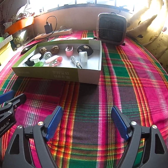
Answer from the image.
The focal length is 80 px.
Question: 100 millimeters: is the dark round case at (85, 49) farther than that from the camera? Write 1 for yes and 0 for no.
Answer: 1

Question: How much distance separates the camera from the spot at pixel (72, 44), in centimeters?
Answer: 23.8 centimeters

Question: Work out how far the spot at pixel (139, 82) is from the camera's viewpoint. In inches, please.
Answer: 6.1 inches

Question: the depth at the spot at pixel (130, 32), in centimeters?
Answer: 38.0 centimeters

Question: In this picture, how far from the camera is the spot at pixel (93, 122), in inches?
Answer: 4.2 inches

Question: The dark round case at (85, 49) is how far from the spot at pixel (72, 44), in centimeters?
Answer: 6.5 centimeters

